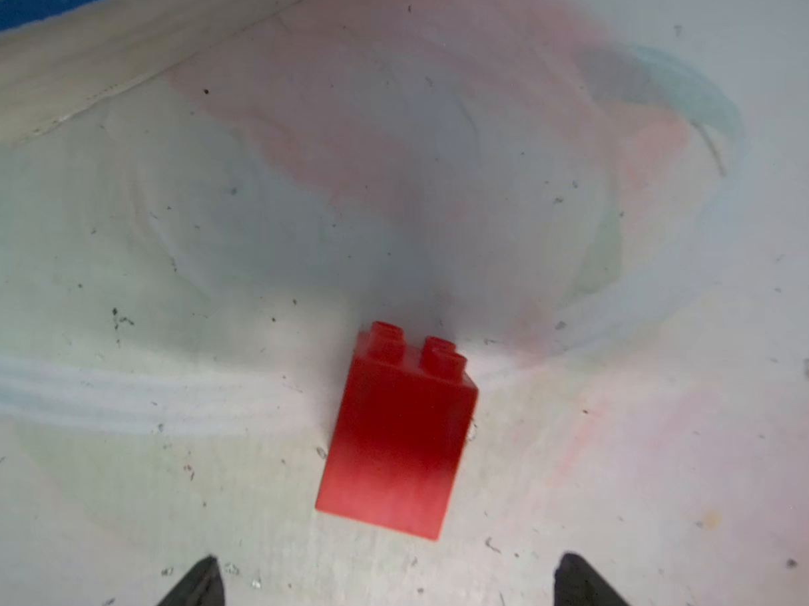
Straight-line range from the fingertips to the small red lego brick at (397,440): 1.0 in.
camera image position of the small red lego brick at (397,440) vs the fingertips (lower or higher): Higher.
